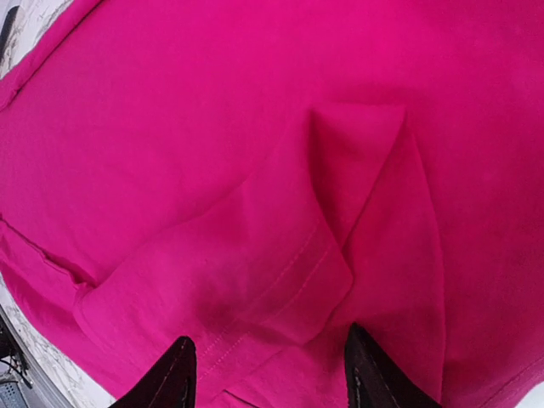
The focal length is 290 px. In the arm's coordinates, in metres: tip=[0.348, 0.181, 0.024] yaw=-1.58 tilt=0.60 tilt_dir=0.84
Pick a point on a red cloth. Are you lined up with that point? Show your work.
Red cloth: pixel (246, 178)
Going straight down, the gripper lands at: (275, 343)
Error right in the image ≈ -0.013 m
Error up in the image ≈ 0.060 m
Image right, in the arm's axes = (cos(yaw), sin(yaw)) = (cos(-1.58), sin(-1.58)) = (-0.009, -1.000)
Image up, in the arm's axes = (-sin(yaw), cos(yaw)) = (1.000, -0.009)
Move = error right * image right + error up * image up = -0.013 * (-0.009, -1.000) + 0.060 * (1.000, -0.009) = (0.060, 0.012) m
Target = tip + move = (0.348, 0.181) + (0.060, 0.012) = (0.408, 0.193) m
Length of the move = sqrt(0.060^2 + 0.012^2) = 0.061 m
Lined up (within 0.02 m)? 0.061 >= 0.02, so no
